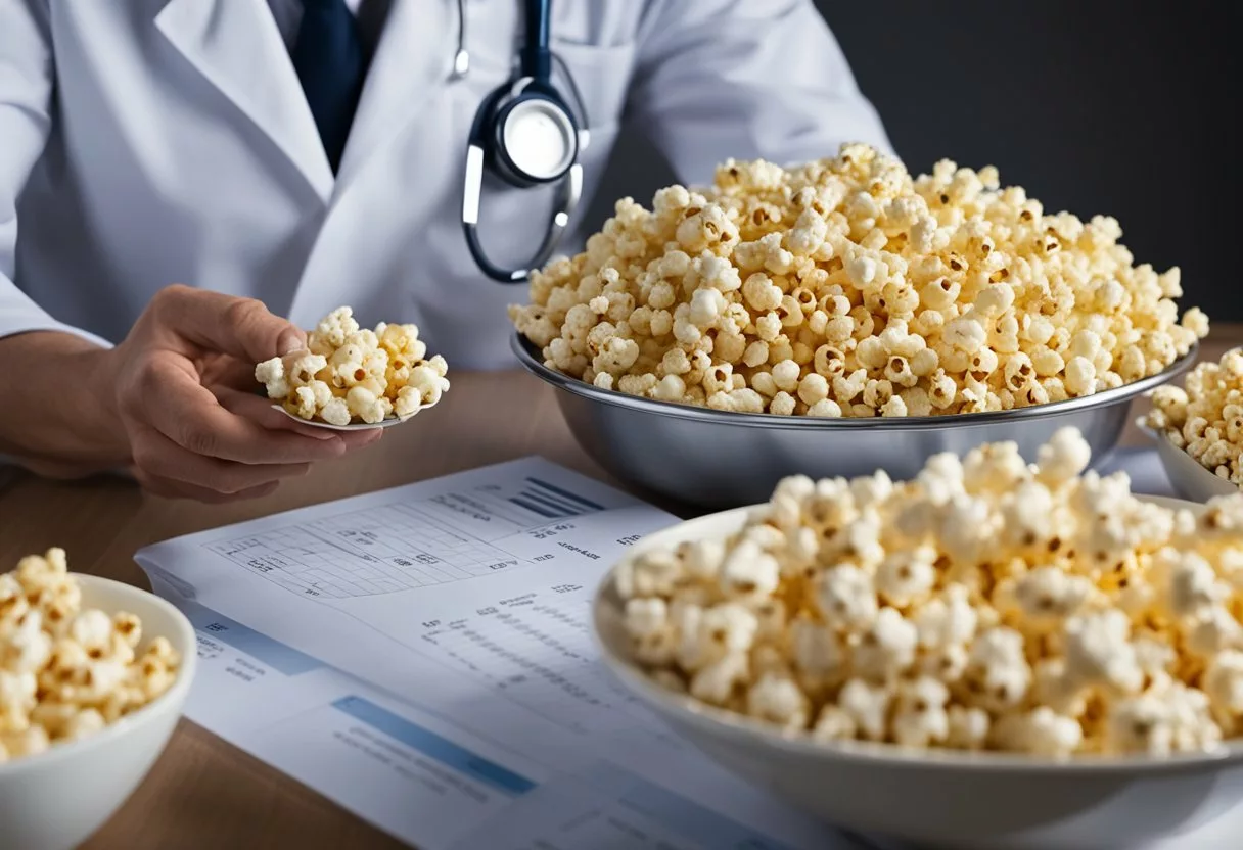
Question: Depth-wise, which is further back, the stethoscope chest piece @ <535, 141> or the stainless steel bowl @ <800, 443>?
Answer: The stethoscope chest piece

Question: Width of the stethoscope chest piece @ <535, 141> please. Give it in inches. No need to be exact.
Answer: 2 inches

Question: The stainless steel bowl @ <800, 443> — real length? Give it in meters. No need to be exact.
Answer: 0.27 meters

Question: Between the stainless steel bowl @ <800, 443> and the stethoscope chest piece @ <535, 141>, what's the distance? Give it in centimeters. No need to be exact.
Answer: 41 centimeters

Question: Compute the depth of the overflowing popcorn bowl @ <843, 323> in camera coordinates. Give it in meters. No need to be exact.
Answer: 0.83 meters

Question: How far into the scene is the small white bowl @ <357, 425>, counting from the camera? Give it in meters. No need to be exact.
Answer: 0.81 meters

